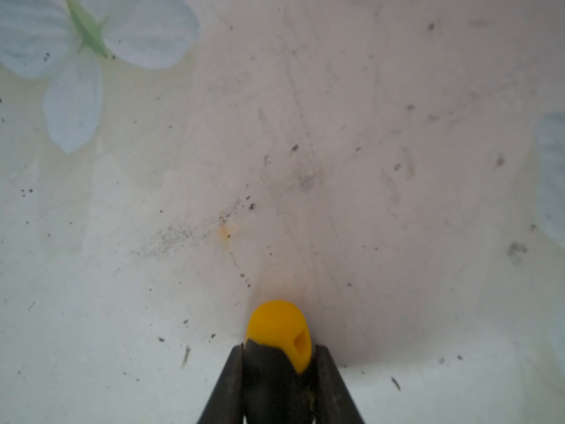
Figure out whether the spot at [269, 354] or the spot at [224, 206] is nearer the camera.
A. the spot at [269, 354]
B. the spot at [224, 206]
Answer: A
The spot at [485, 84] is how far from the camera?
A. 6.7 in
B. 4.6 in
C. 2.1 in
D. 3.1 in
Answer: D
Next, the distance between the spot at [485, 84] and the spot at [122, 398].
A. 15.3 in
B. 29.5 in
C. 7.9 in
D. 56.9 in
Answer: C
How far back from the lens is the spot at [194, 286]?
A. 6.5 in
B. 10.4 in
C. 4.1 in
Answer: C
How far is the spot at [176, 278] from where the picture was taken?
A. 1.0 in
B. 4.2 in
C. 2.1 in
Answer: B
Quick one: depth of the spot at [122, 398]?
A. 1.8 in
B. 2.9 in
C. 7.4 in
D. 4.6 in
Answer: D
What distance is the spot at [103, 39] from the camera at?
A. 20.0 in
B. 9.2 in
C. 4.2 in
Answer: C
